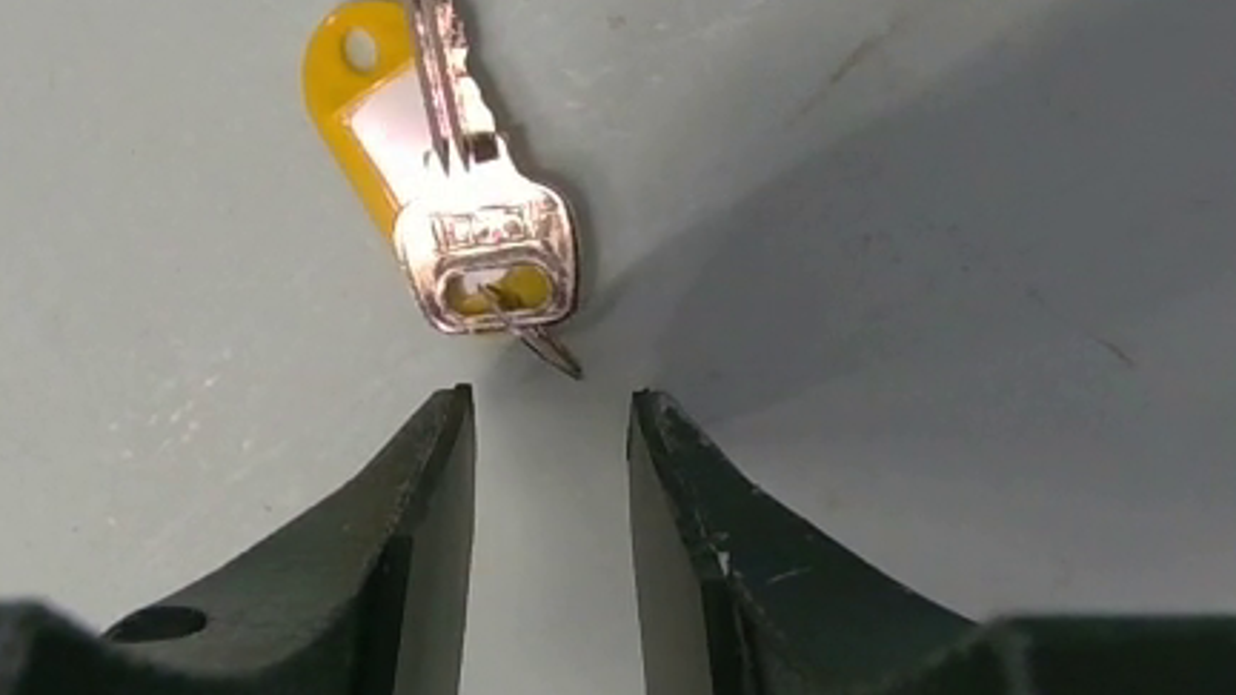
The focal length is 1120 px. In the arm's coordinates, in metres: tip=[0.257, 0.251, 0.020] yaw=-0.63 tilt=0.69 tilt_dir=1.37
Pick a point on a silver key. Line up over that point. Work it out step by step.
Silver key: at (479, 221)
Spot straight below the gripper: (562, 399)
Offset right in the image ~ -0.010 m
Offset up in the image ~ 0.025 m
Image right, in the arm's axes = (cos(yaw), sin(yaw)) = (cos(-0.63), sin(-0.63)) = (0.808, -0.589)
Image up, in the arm's axes = (-sin(yaw), cos(yaw)) = (0.589, 0.808)
Move = offset right * image right + offset up * image up = -0.010 * (0.808, -0.589) + 0.025 * (0.589, 0.808) = (0.007, 0.026) m
Goal = tip + move = (0.257, 0.251) + (0.007, 0.026) = (0.264, 0.277) m
Distance to move = sqrt(0.007**2 + 0.026**2) = 0.027 m
Lined up before moving (within 0.02 m)? 0.027 >= 0.02, so no
